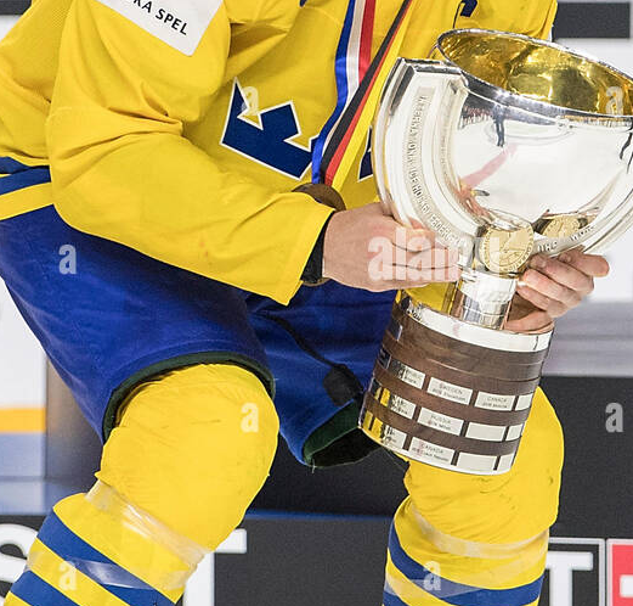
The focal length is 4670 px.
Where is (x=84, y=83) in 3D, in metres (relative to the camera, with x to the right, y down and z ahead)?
(-0.21, -0.20, 4.30)

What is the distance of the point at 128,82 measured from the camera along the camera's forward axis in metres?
4.28

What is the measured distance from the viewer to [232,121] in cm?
460

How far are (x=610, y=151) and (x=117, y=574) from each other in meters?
0.58

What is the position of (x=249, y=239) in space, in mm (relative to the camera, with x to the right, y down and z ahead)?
(-60, -58, 4222)

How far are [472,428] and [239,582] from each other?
1.51m

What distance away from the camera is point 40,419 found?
9618 millimetres

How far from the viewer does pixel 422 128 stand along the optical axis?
4148mm

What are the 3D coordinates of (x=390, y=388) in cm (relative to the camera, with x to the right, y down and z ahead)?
(7, 8, 450)

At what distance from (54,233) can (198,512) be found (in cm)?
49

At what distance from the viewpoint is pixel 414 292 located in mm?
4554

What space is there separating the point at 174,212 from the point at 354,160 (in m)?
0.58

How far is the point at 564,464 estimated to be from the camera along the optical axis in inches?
226

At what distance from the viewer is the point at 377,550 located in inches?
229

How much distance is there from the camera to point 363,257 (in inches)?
165

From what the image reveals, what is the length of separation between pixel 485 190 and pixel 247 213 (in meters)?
0.22

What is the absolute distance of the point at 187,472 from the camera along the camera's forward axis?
4207 millimetres

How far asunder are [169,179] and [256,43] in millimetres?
349
